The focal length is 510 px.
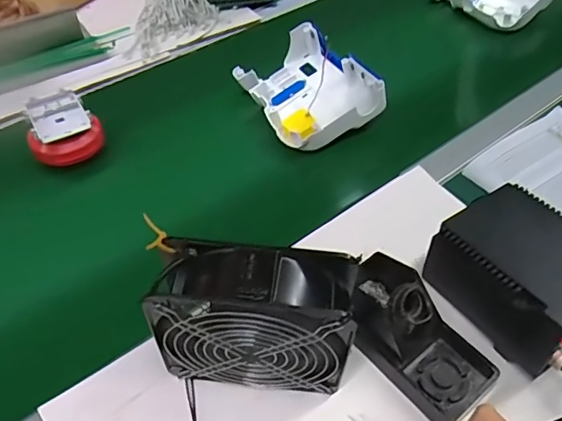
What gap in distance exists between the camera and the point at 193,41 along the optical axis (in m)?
0.810

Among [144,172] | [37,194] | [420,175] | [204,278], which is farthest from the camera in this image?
[144,172]

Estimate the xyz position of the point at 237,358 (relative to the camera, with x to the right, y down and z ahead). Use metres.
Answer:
(-0.034, 0.117, 0.401)

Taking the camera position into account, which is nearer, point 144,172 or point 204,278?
point 204,278

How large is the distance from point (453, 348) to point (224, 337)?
8.77 inches

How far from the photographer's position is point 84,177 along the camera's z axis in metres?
0.713

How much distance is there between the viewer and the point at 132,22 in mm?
829

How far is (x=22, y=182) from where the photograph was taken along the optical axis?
2.209 ft

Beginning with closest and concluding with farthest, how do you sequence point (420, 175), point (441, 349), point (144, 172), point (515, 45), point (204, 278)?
point (204, 278) < point (441, 349) < point (420, 175) < point (144, 172) < point (515, 45)

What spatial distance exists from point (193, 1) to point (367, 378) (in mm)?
679

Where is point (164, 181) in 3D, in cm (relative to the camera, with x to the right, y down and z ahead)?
(-18.0, -4.5, 78.3)

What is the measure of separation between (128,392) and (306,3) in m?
0.736

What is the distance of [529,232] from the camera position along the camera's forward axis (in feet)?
1.656

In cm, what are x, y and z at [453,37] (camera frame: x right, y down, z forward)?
(33.6, -33.7, 98.9)

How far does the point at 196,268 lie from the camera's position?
37.8 cm

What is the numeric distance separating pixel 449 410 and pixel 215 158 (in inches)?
20.71

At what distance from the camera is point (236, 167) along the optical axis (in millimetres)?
830

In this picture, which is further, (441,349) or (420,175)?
(420,175)

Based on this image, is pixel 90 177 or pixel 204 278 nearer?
pixel 204 278

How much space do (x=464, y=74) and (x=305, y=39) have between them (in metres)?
0.448

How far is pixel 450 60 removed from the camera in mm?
1022

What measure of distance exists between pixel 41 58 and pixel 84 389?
1.740ft

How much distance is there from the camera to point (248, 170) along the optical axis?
2.739 feet
